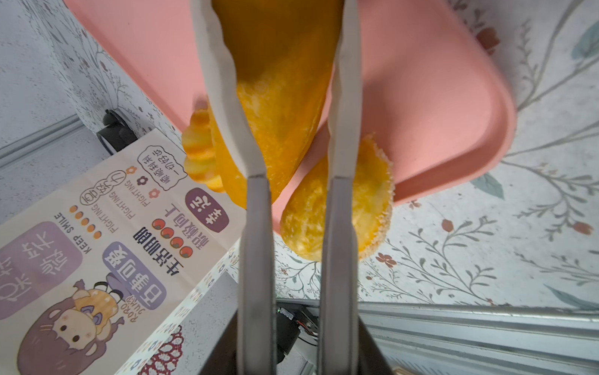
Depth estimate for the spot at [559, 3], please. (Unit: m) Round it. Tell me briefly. I'd estimate 0.08 m.
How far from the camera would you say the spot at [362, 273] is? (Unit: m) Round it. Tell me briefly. 0.28 m from the camera.
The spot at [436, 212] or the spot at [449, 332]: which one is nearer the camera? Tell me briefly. The nearer one is the spot at [436, 212].
